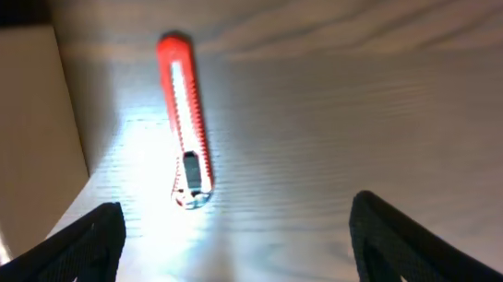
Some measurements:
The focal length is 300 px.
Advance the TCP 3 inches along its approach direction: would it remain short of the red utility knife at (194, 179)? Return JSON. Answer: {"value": true}
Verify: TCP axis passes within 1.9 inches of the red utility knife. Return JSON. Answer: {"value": false}
